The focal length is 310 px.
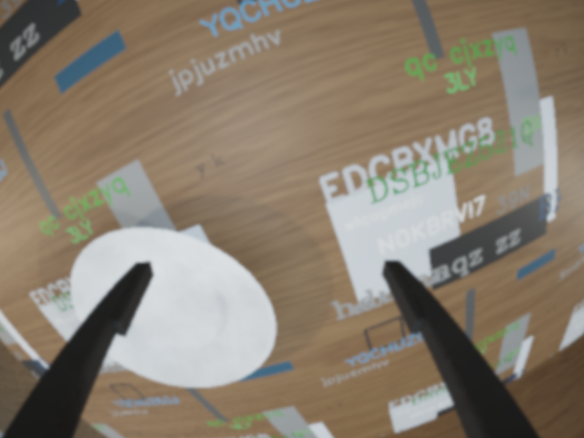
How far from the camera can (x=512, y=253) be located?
0.204m

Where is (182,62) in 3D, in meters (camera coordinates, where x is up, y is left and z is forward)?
(0.080, 0.055, 0.137)

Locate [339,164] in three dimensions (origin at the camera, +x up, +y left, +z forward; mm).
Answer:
(30, -26, 166)

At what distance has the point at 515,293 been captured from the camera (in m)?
0.224

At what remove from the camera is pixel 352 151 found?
0.163 m

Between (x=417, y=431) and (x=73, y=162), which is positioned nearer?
(x=73, y=162)

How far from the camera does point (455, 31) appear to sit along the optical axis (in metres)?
0.136

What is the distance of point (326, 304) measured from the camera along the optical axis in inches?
8.16

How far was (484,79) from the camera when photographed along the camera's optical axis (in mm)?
148

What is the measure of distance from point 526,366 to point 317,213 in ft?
1.208

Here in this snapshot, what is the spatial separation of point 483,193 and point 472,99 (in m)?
0.063

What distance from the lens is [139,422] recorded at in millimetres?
279

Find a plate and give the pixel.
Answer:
(182,308)

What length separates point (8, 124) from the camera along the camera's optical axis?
0.444ft

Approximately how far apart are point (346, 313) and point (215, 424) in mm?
207

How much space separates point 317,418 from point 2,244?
0.342 metres
